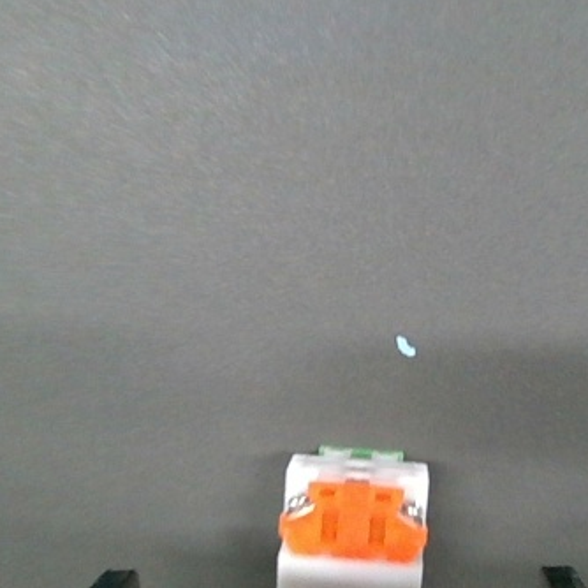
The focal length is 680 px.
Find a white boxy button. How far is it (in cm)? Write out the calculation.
Location: (354, 581)
Endpoints: (276, 575), (422, 581)
Apparent size = √((422 - 276)² + (581 - 575)²) = 146 px
Real size ≈ 3.7 cm
Distance = focal length · real size / apparent size = 680 · 3.7 / 146 = 17.2 cm
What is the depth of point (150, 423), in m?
0.196
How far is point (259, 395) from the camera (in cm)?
19.4
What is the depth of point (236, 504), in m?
0.200
